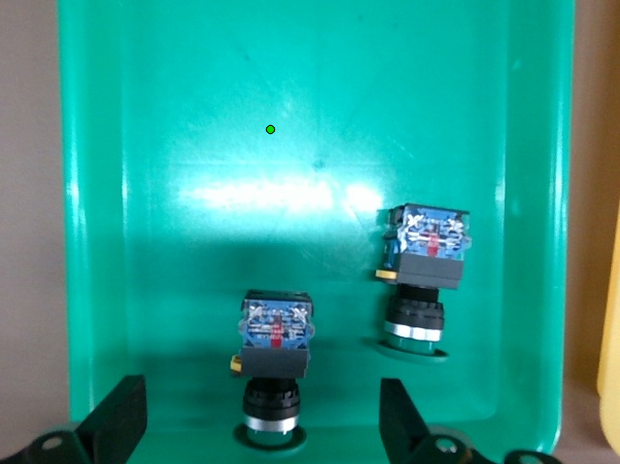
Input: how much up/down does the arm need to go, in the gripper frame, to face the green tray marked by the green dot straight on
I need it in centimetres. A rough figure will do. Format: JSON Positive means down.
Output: {"down_cm": -12}
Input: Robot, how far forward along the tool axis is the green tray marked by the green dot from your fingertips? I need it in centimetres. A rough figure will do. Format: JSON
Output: {"estimate_cm": 7}
